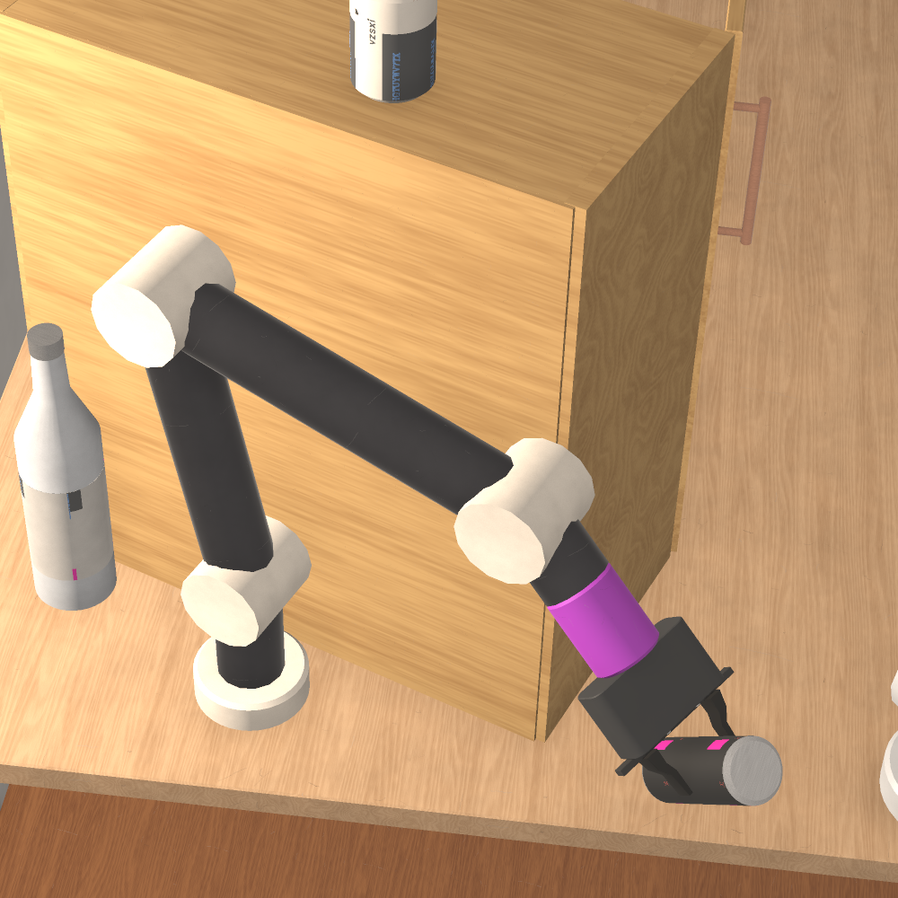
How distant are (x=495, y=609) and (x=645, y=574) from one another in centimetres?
24.1

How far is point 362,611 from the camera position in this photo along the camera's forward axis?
6.698 ft

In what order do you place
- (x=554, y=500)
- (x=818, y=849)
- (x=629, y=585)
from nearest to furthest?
(x=554, y=500) < (x=818, y=849) < (x=629, y=585)

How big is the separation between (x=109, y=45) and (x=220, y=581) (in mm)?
449

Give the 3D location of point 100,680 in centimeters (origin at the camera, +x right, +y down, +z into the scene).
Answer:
(-31.3, 20.7, 207.4)

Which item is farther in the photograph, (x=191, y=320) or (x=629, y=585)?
(x=629, y=585)

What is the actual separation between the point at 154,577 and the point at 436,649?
1.008 ft

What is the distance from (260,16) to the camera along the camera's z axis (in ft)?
5.945

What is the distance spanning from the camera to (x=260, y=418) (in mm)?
1950

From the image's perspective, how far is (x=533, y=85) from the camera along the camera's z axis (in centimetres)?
175.0

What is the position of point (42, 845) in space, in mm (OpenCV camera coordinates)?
(-529, 516, 3015)

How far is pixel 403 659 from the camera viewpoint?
2055 millimetres

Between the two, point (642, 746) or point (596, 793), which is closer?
point (642, 746)

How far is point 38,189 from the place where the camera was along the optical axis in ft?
6.271

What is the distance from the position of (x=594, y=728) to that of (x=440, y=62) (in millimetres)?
624

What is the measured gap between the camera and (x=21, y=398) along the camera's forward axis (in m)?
2.349

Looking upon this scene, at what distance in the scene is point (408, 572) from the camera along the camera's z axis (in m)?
1.977
